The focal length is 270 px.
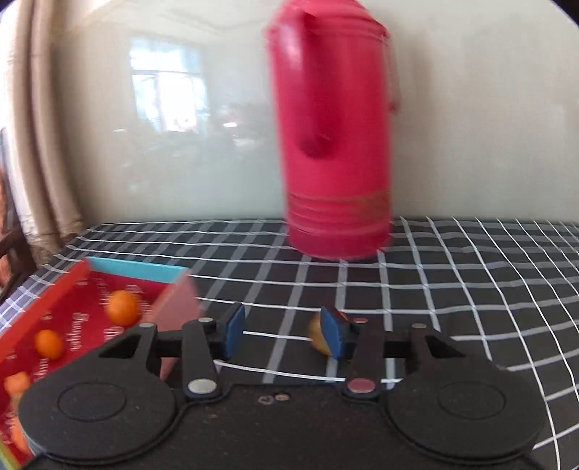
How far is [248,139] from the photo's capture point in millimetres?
411

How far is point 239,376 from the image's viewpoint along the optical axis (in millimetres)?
188

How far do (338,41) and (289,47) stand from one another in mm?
51

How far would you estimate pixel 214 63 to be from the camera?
35.9cm

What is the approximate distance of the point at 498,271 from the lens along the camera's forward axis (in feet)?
0.792

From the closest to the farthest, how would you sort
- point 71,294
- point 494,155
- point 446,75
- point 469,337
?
point 469,337 → point 71,294 → point 446,75 → point 494,155

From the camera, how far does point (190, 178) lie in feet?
1.531

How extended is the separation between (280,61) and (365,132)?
0.114m

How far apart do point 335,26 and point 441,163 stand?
0.272 m

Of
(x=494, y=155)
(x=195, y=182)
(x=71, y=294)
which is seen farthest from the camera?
(x=195, y=182)

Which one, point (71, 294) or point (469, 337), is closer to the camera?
point (469, 337)

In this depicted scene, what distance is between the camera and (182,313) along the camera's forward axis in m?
0.218

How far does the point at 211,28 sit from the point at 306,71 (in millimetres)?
277

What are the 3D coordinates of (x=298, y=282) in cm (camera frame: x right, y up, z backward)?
(1.6, -4.0, -28.4)

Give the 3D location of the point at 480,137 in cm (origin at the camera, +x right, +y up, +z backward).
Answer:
(31.5, 17.2, -31.7)

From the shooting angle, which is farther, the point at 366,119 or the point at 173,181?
the point at 173,181

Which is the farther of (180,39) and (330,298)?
(180,39)

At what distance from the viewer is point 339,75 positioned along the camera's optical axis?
21.6 cm

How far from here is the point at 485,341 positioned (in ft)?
0.563

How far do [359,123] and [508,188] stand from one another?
0.329 meters

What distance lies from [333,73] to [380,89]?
60mm

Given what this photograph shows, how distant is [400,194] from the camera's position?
397 millimetres

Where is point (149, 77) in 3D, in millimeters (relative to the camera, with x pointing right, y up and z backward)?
(-249, 317, -386)
